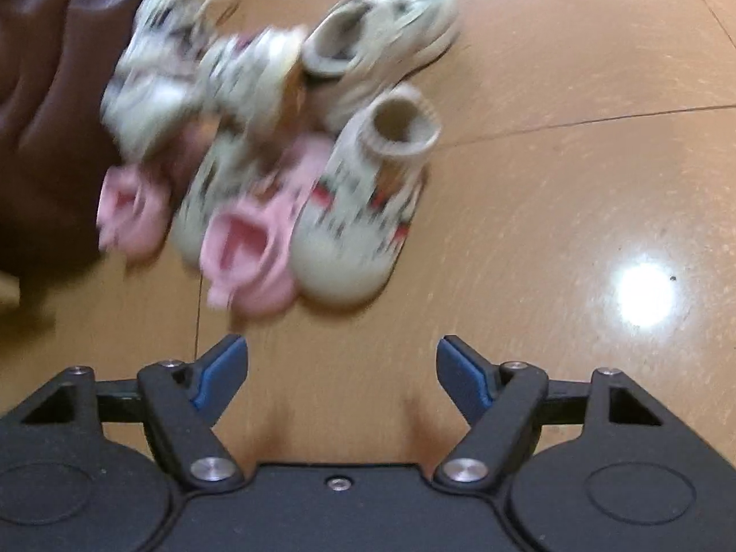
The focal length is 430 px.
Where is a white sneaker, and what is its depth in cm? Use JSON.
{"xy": [352, 226], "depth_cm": 24.0}
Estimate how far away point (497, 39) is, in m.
0.317
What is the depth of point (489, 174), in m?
0.282
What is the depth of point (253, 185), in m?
0.297
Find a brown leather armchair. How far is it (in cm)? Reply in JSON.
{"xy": [17, 166], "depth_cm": 31.4}
